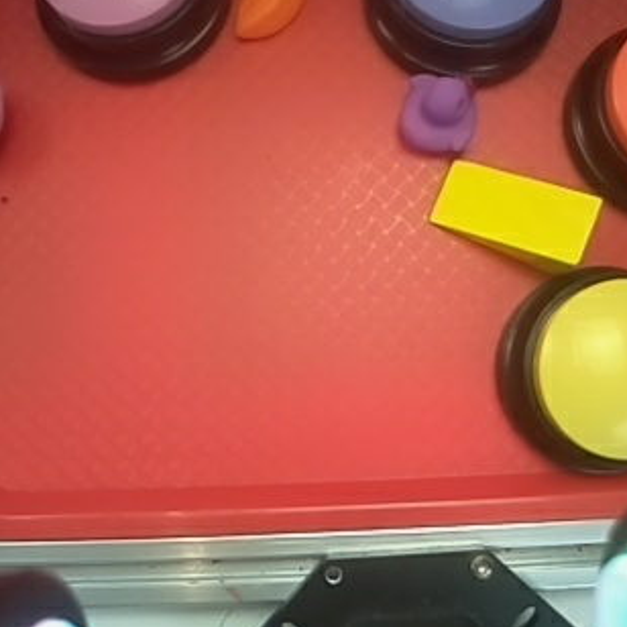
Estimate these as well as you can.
Longest side of the yellow wedge — how long? Reply in plain English.

At its longest, the yellow wedge measures roughly 66 millimetres.

I'm wondering whether the yellow wedge is less wide than 71 millimetres.

Yes.

Please tell me the depth of the red tray as seen from the camera. Reply in plain English.

The red tray lies at roughly 286 millimetres from the camera.

Find the real distance, not the image one, between the red tray at pixel (347,465) and the purple duck at pixel (438,110). Reply in plain English.

Measured in 3D, the distance from the red tray to the purple duck is 151 millimetres.

